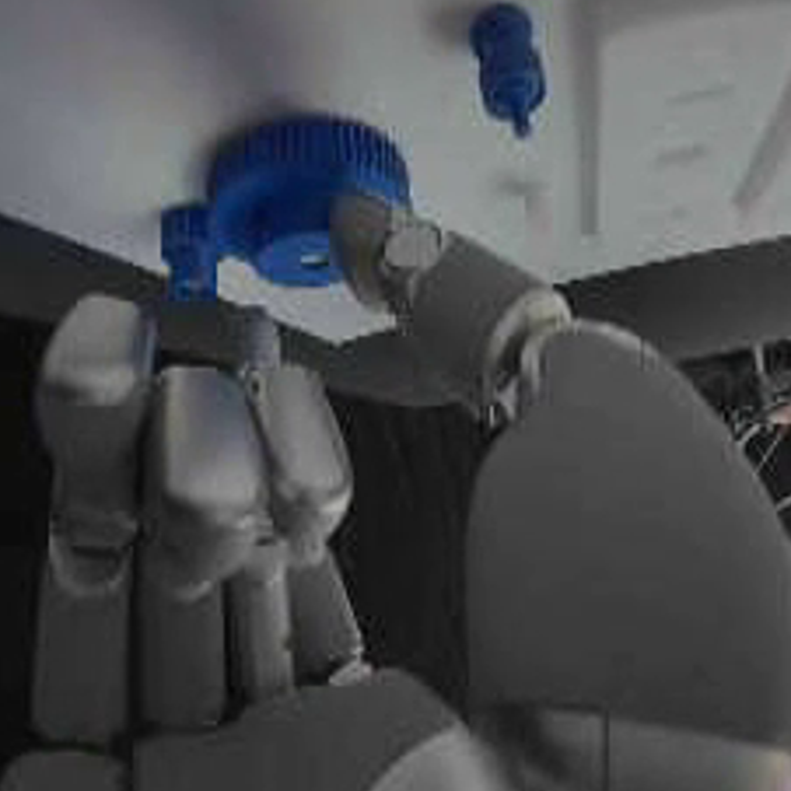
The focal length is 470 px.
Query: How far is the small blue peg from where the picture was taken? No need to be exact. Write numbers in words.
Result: Eight centimetres.
